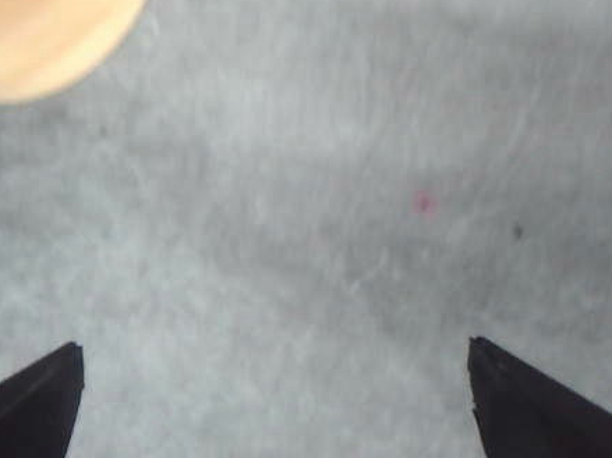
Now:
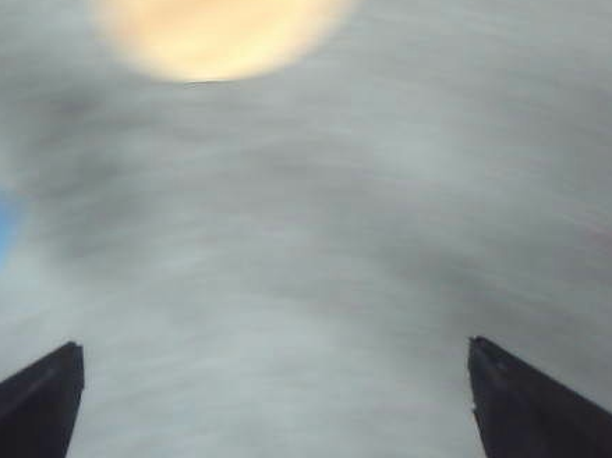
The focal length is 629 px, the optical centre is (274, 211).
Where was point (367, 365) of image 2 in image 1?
[204, 368]
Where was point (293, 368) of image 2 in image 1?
[134, 387]
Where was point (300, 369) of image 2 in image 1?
[141, 387]
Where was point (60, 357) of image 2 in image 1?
on the gripper
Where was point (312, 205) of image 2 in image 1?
[129, 217]
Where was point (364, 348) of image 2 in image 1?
[199, 352]
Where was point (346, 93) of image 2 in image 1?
[145, 97]
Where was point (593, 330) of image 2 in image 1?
[402, 289]
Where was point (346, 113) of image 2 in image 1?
[148, 117]
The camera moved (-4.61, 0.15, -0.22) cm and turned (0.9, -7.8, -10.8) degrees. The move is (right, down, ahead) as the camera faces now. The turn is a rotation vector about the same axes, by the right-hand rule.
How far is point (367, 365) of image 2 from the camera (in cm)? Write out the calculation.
In image 1: (204, 368)
Lens distortion: small
With the camera's turn undone = (204, 368) rotated by (-0.9, 7.8, 10.8) degrees = (260, 369)
Parallax in x = 260 - 367 = -107 px
Pixels from centre = 260 - 274 = -14 px
Depth = (focal length * move right - pixels from centre * move ahead) / parallax = (629 * (-4.61) - (-14) * (-0.22)) / (-107) = (-2899.69 - 3.08) / (-107) = -2902.77 / (-107) = 27.1 cm
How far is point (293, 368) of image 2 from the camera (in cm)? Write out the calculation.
In image 1: (134, 387)
Lens distortion: small
With the camera's turn undone = (134, 387) rotated by (-0.9, 7.8, 10.8) degrees = (190, 372)
Parallax in x = 190 - 293 = -103 px
Pixels from centre = 190 - 274 = -84 px
Depth = (focal length * move right - pixels from centre * move ahead) / parallax = (629 * (-4.61) - (-84) * (-0.22)) / (-103) = (-2899.69 - 18.48) / (-103) = -2918.17 / (-103) = 28.3 cm
